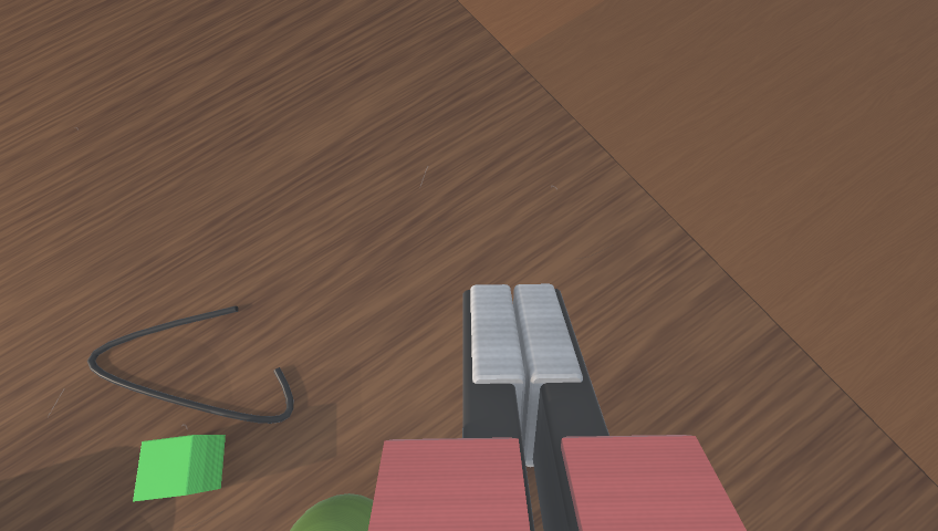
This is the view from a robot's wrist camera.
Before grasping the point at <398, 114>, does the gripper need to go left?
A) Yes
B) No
A)
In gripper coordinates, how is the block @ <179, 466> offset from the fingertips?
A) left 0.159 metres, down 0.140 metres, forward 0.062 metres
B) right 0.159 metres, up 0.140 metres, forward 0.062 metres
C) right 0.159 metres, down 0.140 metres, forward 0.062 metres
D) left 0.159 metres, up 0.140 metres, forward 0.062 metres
A)
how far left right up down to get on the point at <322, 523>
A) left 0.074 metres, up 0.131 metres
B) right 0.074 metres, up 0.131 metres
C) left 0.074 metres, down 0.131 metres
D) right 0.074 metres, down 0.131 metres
C)
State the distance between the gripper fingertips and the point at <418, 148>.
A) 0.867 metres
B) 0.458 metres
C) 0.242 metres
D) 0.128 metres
C)
